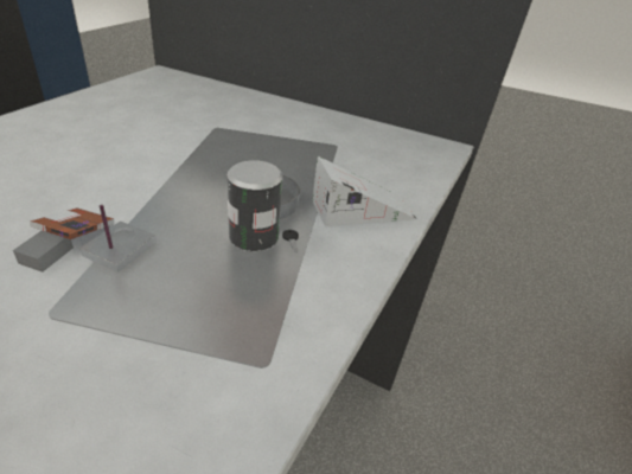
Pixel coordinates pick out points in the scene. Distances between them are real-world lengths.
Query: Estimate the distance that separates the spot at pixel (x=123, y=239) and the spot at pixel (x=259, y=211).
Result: About 19.9 centimetres.
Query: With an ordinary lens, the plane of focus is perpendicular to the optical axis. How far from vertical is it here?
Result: About 36°.
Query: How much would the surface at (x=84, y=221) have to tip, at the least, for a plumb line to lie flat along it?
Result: About 72°.
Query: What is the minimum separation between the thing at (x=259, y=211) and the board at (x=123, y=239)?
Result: About 10.3 centimetres.
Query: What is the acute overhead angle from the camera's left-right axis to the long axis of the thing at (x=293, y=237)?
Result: About 86°.
